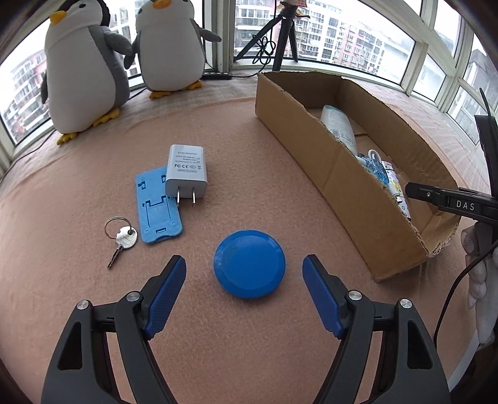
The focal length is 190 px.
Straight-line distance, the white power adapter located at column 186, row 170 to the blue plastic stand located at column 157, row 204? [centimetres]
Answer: Roughly 3.9 centimeters
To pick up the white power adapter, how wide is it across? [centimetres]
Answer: Roughly 3.3 centimeters
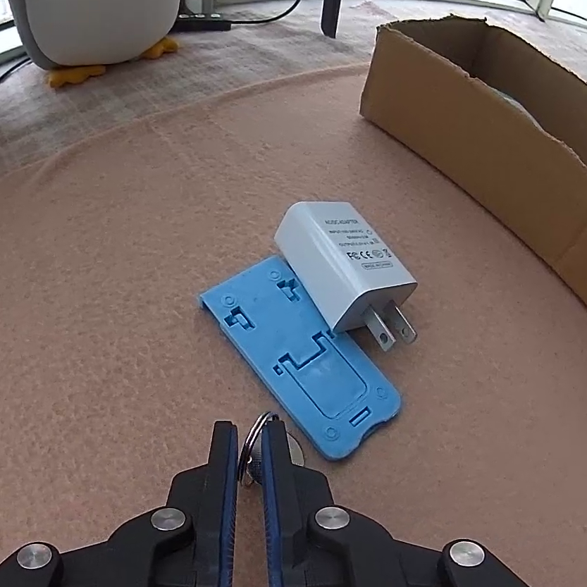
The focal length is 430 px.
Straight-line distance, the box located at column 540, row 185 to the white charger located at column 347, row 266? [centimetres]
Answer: Roughly 12.0 centimeters
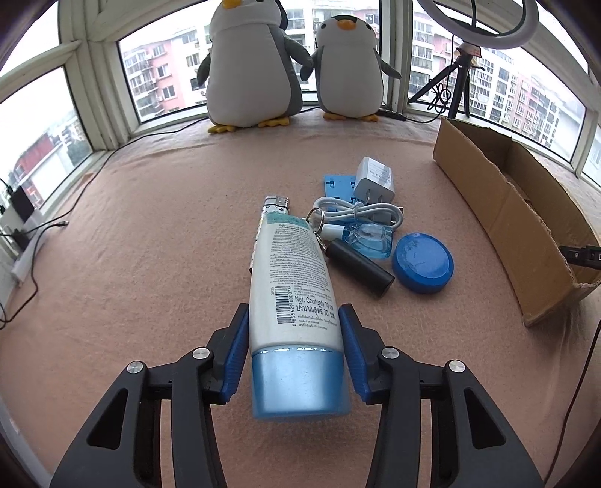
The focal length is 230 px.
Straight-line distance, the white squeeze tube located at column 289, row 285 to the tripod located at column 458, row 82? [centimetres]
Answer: Roughly 47.7 centimeters
